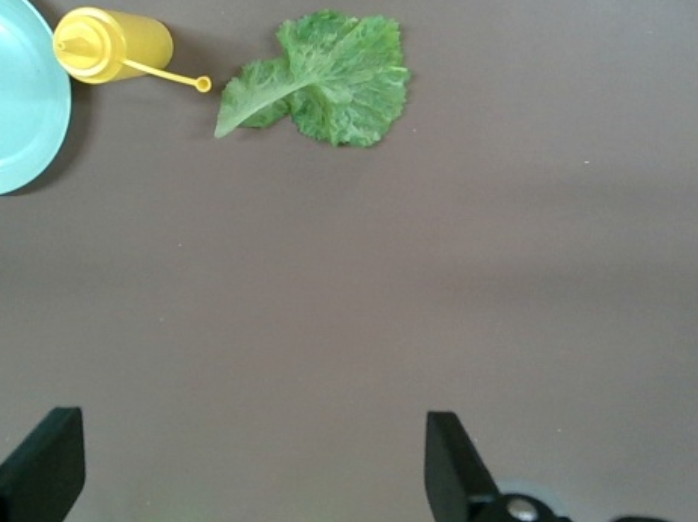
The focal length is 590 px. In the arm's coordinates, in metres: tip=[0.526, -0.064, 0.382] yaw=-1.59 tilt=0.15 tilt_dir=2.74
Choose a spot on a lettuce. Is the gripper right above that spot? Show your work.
Lettuce: at (325, 77)
Spot straight below the gripper: (306, 169)
Error right in the image ~ 0.017 m
Error up in the image ~ 0.082 m
Image right, in the arm's axes = (cos(yaw), sin(yaw)) = (cos(-1.59), sin(-1.59)) = (-0.019, -1.000)
Image up, in the arm's axes = (-sin(yaw), cos(yaw)) = (1.000, -0.019)
Move = error right * image right + error up * image up = 0.017 * (-0.019, -1.000) + 0.082 * (1.000, -0.019) = (0.082, -0.019) m
New position = tip + move = (0.526, -0.064) + (0.082, -0.019) = (0.608, -0.083) m
Distance to move = sqrt(0.082**2 + (-0.019)**2) = 0.084 m
Lined up (within 0.02 m)? 0.084 >= 0.02, so no
